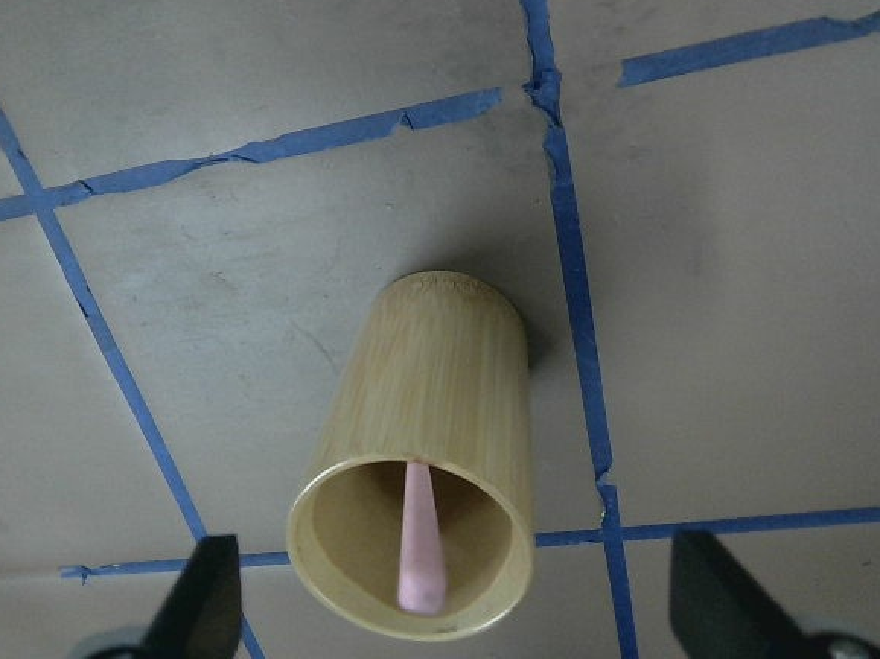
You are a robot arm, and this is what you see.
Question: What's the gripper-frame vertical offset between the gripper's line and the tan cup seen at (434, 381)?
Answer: up: 0.021 m

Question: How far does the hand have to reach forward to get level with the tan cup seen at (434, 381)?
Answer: roughly 0.084 m

